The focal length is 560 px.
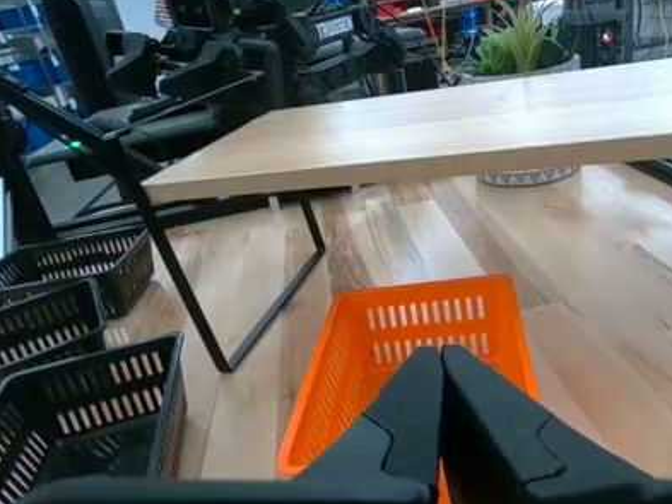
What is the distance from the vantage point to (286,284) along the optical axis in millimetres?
534

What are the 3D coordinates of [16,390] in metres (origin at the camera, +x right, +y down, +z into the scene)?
(-0.203, 0.089, 0.363)

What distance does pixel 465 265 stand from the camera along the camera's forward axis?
48.6 centimetres

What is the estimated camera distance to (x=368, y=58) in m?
0.830

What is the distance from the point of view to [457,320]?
35.7 cm

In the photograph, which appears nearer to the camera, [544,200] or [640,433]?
[640,433]

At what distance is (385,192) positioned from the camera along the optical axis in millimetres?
706

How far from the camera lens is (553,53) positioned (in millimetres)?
618

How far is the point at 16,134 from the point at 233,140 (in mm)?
440

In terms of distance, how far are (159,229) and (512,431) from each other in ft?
1.113

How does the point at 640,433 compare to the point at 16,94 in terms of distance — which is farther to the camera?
the point at 16,94

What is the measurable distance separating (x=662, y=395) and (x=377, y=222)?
36.9 cm

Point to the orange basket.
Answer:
(389, 320)

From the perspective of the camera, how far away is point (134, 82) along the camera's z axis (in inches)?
21.78

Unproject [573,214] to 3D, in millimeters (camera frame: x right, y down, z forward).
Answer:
(237, -37, 531)

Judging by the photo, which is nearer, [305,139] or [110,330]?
[305,139]

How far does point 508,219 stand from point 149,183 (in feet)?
1.151

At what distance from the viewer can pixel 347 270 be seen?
1.734 ft
